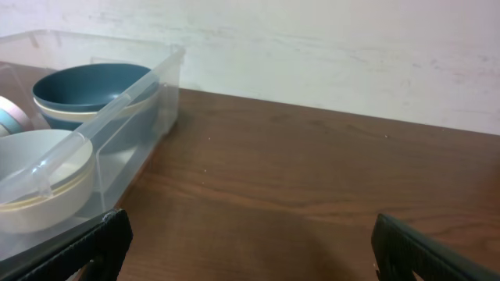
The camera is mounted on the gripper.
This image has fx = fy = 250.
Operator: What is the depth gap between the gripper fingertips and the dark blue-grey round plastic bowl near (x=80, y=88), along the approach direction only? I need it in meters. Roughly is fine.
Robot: around 0.33 meters
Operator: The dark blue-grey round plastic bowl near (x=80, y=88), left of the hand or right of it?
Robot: left
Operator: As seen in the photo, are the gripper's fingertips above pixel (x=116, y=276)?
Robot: yes
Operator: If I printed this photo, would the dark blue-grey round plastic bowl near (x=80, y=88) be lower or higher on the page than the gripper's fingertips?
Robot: higher
